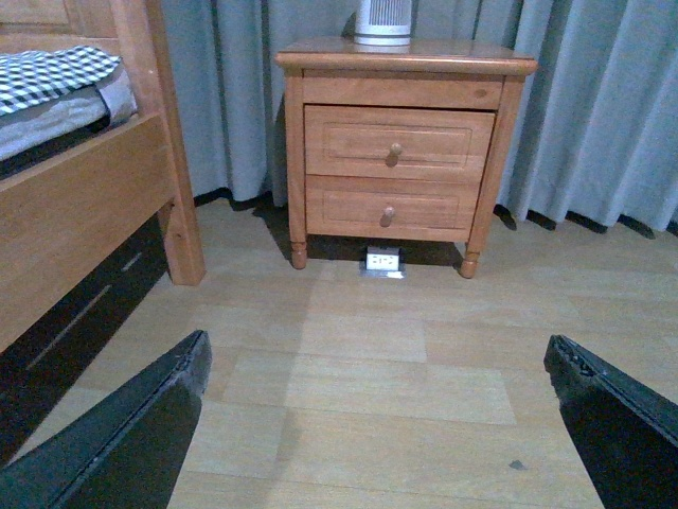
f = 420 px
<question>farther from camera: the drawer at (436, 145) or the white wall socket at (382, 259)?</question>
<answer>the white wall socket</answer>
<question>What's the biggest dimension of the drawer at (436, 145)?</question>
<answer>roughly 363 mm</answer>
<question>Would a 88 mm slot accommodate the drawer at (436, 145) widthwise?</question>
<answer>no</answer>
<question>For the log: distance between the drawer at (436, 145) and the white wall socket at (382, 259)?</question>
<answer>roughly 311 mm</answer>
<question>Let me check the distance from the black-and-white checked cover at (34, 76) to the nightstand at (398, 129).</question>
<answer>roughly 596 mm</answer>
